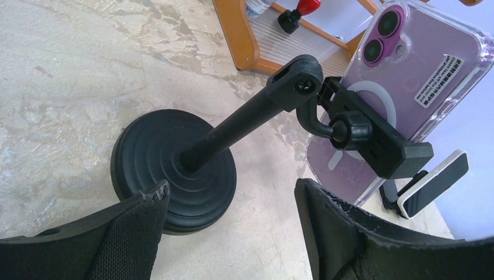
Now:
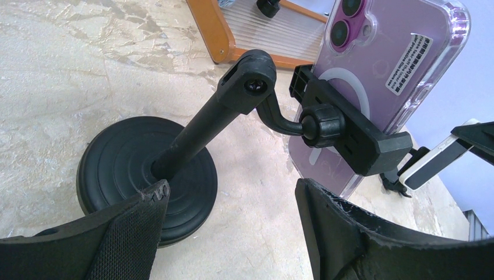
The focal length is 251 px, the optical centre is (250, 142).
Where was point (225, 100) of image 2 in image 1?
[274, 96]
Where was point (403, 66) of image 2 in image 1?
[433, 83]
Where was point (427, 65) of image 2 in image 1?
[457, 82]
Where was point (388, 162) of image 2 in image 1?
[410, 168]
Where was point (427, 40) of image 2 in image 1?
[458, 61]
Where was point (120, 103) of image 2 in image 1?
[153, 95]
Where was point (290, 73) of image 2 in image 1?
hidden
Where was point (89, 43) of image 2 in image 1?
[129, 37]
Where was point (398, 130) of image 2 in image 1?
[421, 140]
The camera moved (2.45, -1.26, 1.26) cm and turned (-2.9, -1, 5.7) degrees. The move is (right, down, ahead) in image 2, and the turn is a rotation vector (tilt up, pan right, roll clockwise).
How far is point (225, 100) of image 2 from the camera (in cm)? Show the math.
Same point in image 1: (274, 96)
Lens distortion: small
Without the rotation = (274, 96) rotated by (2.9, 1, -5.7) degrees = (273, 80)
Shift in x = 273 - 225 = 48 px
Pixels from centre = 273 - 250 = 23 px
Depth = (focal length × move right - pixels from centre × move ahead) / shift = (251 × 2.45 - 23 × 1.26) / 48 = (614.95 - 28.98) / 48 = 585.97 / 48 = 12.2 cm
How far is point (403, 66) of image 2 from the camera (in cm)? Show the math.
Same point in image 1: (433, 83)
Lens distortion: small
Without the rotation = (433, 83) rotated by (2.9, 1, -5.7) degrees = (435, 50)
Shift in x = 435 - 403 = 32 px
Pixels from centre = 435 - 250 = 185 px
Depth = (focal length × move right - pixels from centre × move ahead) / shift = (251 × 2.45 - 185 × 1.26) / 32 = (614.95 - 233.1) / 32 = 381.85 / 32 = 11.9 cm
